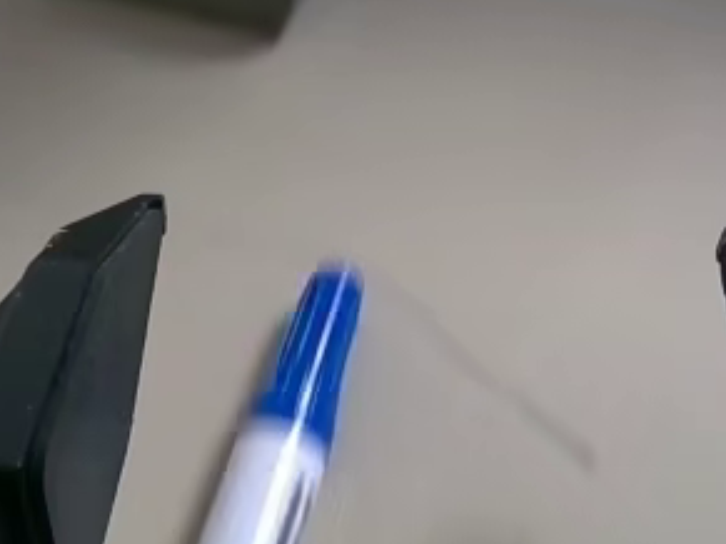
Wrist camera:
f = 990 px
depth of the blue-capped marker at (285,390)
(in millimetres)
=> 153 mm
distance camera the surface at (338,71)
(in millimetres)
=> 209 mm
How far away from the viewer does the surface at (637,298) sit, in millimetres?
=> 179 mm
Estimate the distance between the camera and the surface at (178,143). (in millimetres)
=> 192 mm
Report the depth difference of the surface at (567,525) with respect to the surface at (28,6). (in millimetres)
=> -61 mm
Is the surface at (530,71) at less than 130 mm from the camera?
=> no
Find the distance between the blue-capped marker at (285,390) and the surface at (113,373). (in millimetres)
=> 50 mm
